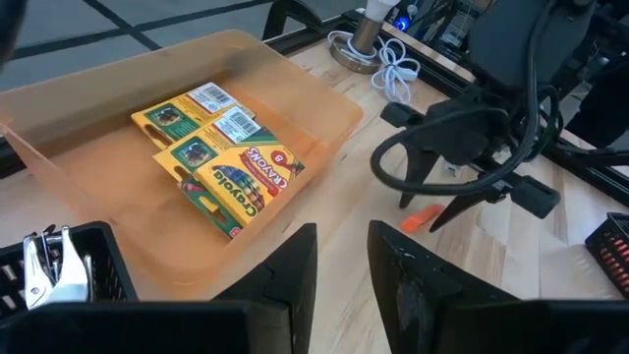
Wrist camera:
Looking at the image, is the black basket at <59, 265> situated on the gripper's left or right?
left

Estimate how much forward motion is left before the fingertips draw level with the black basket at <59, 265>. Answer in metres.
0.043 m

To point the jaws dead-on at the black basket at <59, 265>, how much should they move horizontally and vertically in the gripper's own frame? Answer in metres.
left 0.145 m, down 0.043 m

